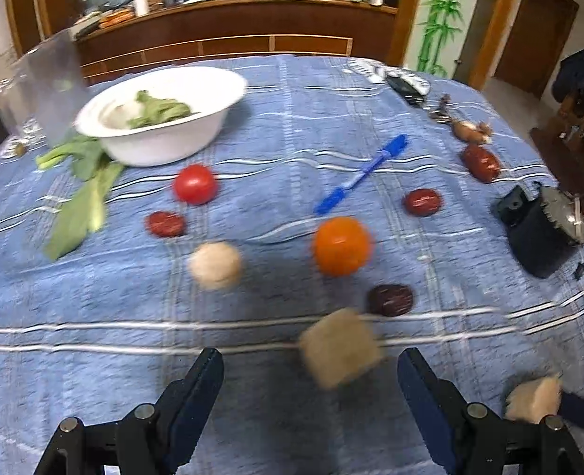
- How much distance separates the camera from the surface at (155,393)? Report lengths in centimeters.
- 12.3 centimeters
- Is the surface at (271,134) or the surface at (125,61) the nearer one?
- the surface at (271,134)
- depth from camera for the surface at (110,65)
Report lengths in centimeters.
- 67.7 centimeters
- Work out which of the surface at (169,44) and the surface at (68,260) is closer to the camera.
- the surface at (68,260)
- Depth to the surface at (420,370), please. Report lengths in centimeters.
- 8.4 centimeters
